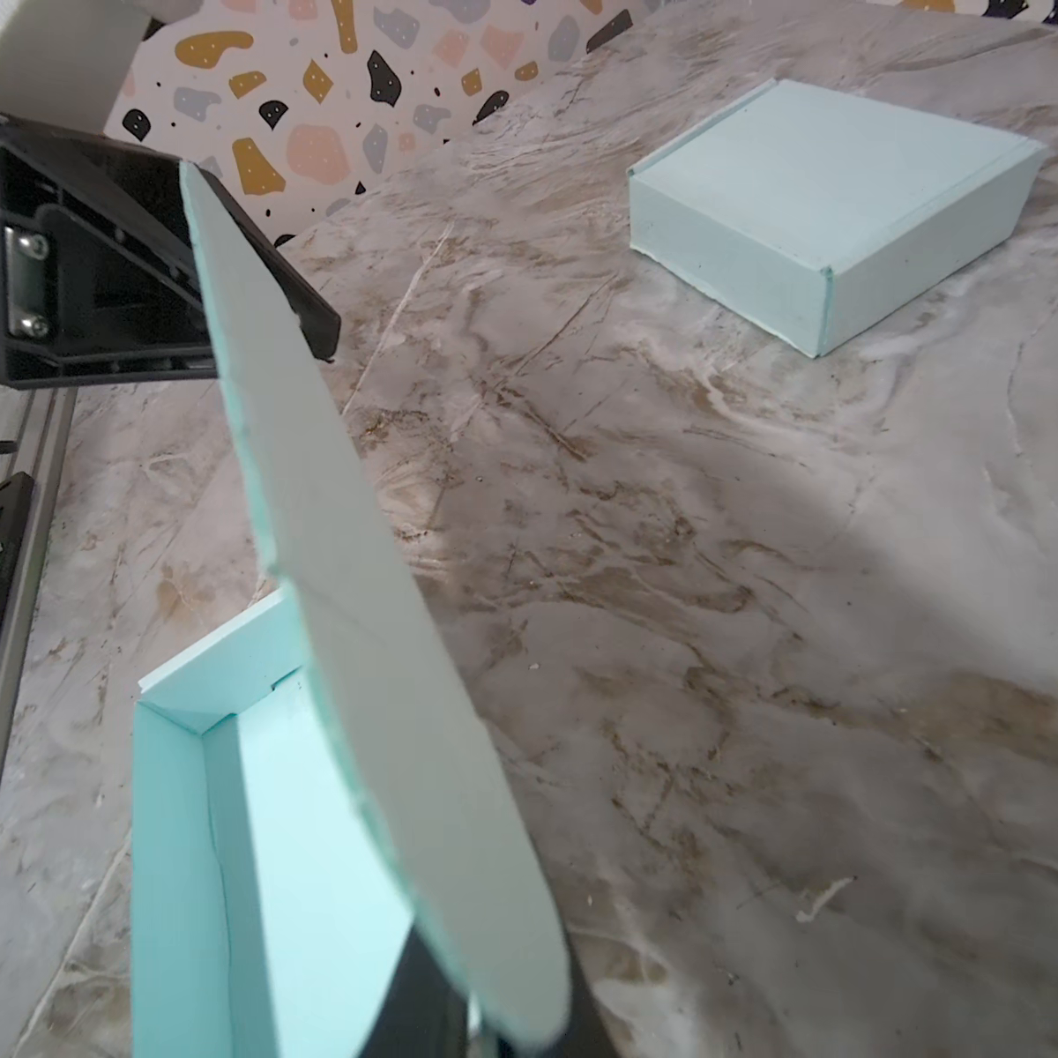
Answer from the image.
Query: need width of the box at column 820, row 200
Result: 16.9 cm.
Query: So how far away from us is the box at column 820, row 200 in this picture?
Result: 26.7 cm.
